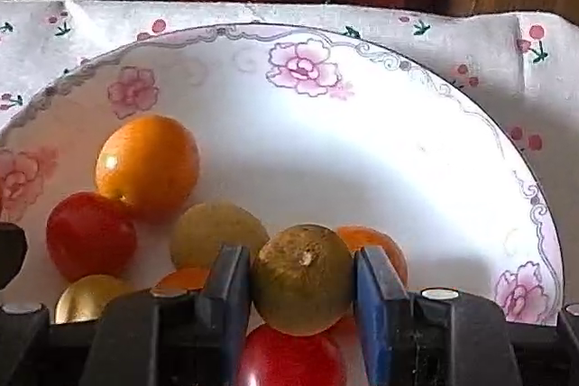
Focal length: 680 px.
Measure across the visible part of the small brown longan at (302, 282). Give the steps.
True span ≈ 2.4 cm
Opposite edges: (302, 225), (302, 335)
Span in the image = 335 - 225 = 110 px
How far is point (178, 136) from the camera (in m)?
0.211
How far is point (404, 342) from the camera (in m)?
0.098
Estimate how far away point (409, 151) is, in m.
0.232
